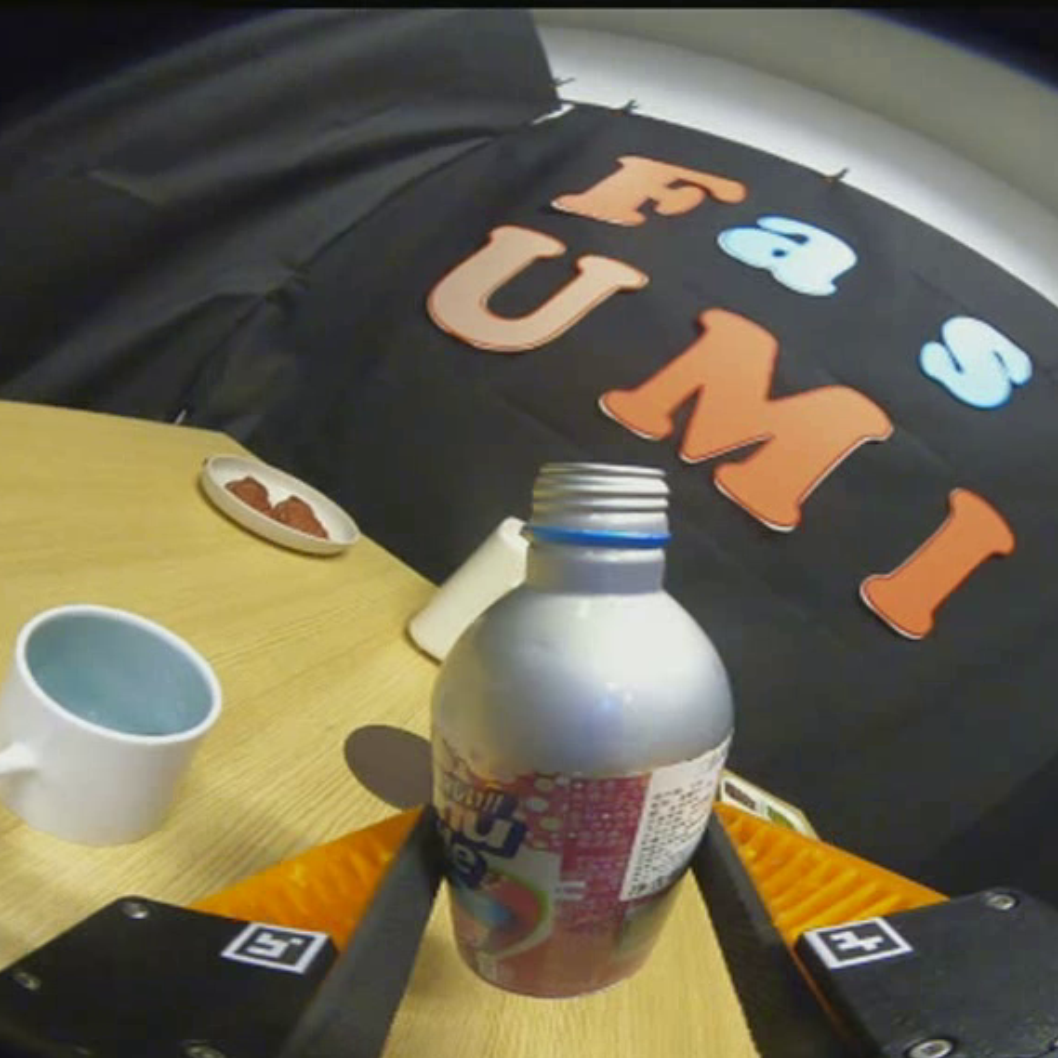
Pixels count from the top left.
Question: If I put my fingers on the left side of the white cup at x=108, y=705, from the camera's view, are they between the white cup and the bottle at x=579, y=687?
Answer: No.

Question: Would a gripper moving from the white cup to the bottle at x=579, y=687 need to go rightward in the frame?
Answer: Yes.

